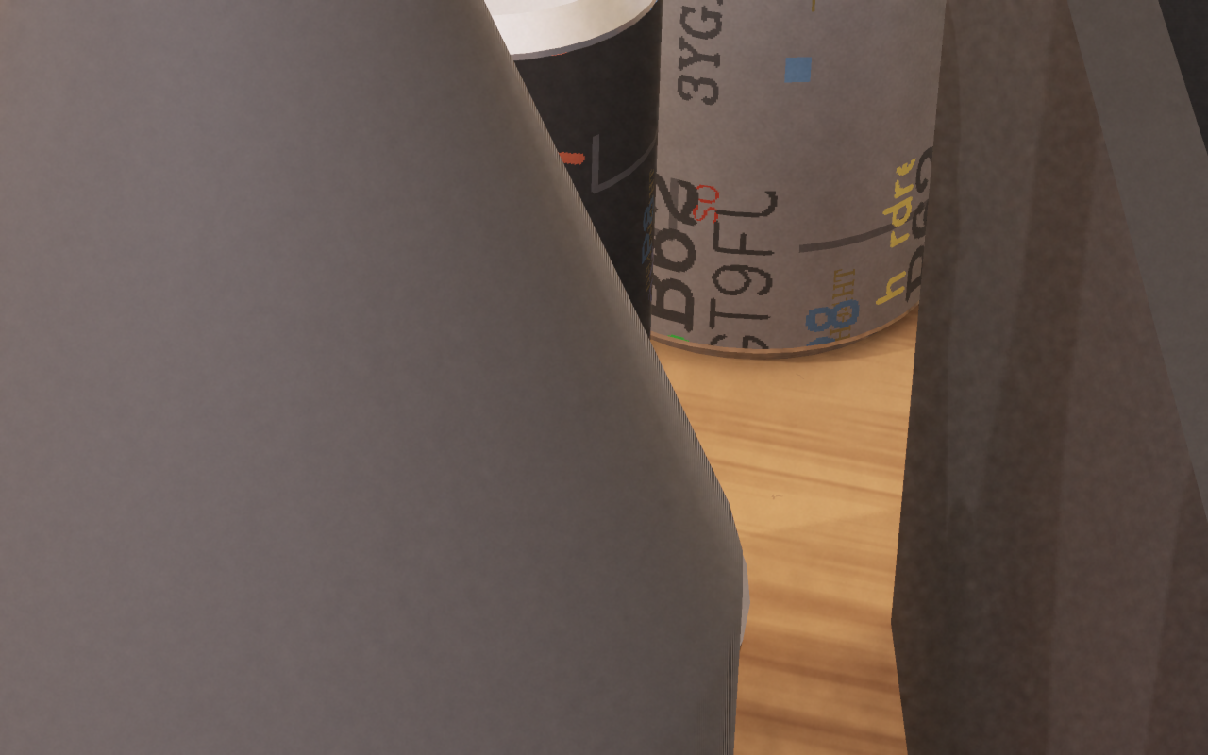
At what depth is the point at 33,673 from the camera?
0.23 meters

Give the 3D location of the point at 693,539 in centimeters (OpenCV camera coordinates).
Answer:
(0.7, 1.2, 25.0)

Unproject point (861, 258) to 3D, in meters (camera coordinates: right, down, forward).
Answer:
(0.048, -0.022, 0.615)

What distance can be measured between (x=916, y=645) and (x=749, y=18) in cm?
12.5

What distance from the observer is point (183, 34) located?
21.7 cm

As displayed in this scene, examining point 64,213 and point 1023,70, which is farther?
point 1023,70

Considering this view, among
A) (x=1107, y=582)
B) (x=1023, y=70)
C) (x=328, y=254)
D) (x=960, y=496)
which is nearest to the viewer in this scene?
(x=328, y=254)

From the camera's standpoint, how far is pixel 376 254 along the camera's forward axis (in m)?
0.22

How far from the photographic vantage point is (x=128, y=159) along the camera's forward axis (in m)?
0.22

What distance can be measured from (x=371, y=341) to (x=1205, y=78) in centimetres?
28.9

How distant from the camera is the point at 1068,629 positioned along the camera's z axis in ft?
1.22

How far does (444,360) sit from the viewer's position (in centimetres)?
22.7

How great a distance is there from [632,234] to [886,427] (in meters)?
0.14

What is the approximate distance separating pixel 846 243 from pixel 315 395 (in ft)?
1.29

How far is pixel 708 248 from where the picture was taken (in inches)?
24.01

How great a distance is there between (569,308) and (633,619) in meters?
0.02

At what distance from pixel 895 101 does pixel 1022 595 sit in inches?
8.21

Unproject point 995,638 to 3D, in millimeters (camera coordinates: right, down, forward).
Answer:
(51, 34, 431)

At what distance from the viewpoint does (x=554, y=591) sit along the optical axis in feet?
0.77

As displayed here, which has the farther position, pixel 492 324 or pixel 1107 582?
pixel 1107 582

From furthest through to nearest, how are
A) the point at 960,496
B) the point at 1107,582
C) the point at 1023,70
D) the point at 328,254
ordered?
the point at 960,496 → the point at 1023,70 → the point at 1107,582 → the point at 328,254

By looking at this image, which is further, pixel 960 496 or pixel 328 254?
pixel 960 496

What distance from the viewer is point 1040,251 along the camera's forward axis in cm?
39.7
